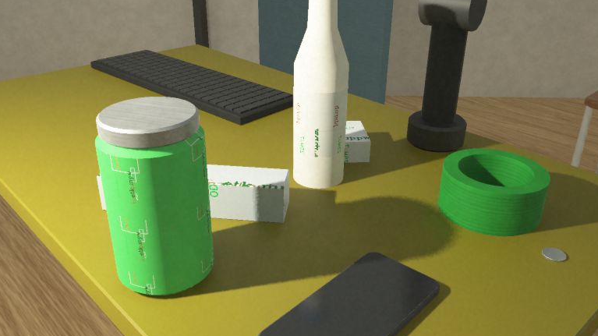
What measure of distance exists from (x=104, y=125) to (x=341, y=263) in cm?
23.9

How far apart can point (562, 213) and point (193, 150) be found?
15.91 inches

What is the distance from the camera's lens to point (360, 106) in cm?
87.2

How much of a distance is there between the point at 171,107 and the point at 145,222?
0.093 metres

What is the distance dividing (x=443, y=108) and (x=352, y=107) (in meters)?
0.194

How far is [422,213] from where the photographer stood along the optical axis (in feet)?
1.888

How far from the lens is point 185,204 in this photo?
0.419m

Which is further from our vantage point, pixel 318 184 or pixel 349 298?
pixel 318 184

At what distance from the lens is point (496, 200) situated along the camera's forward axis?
0.521 metres

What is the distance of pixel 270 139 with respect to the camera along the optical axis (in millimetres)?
747

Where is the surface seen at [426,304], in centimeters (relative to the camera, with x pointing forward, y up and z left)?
(44.0, -11.1, -10.3)

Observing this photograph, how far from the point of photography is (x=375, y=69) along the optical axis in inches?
93.22

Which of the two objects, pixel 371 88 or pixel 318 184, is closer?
pixel 318 184

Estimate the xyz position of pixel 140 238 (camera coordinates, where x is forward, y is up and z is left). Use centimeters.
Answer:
(41.9, -5.5, 12.3)

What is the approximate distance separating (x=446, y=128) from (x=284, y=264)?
323mm

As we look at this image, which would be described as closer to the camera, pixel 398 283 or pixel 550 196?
pixel 398 283

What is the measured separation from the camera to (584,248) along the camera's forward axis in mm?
520

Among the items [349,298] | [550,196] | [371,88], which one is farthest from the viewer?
[371,88]

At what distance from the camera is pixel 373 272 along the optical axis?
46.9cm

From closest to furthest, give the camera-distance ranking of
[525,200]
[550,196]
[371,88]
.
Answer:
[525,200]
[550,196]
[371,88]

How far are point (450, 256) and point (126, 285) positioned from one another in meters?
0.291

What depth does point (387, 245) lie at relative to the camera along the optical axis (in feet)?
1.710

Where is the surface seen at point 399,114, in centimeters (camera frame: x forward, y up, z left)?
(84.1, 8.4, -15.7)
